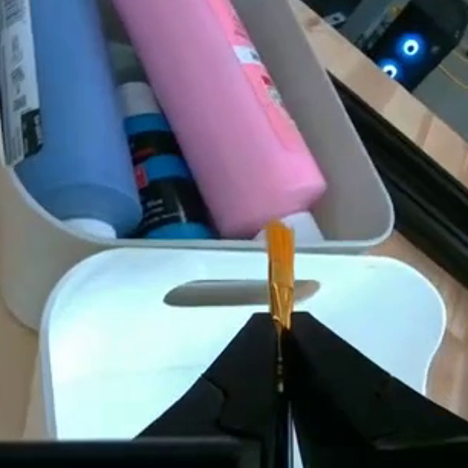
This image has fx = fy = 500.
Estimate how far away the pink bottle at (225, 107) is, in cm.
21.1
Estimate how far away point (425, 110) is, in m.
0.46
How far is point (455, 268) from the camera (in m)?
0.33
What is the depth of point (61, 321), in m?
0.11
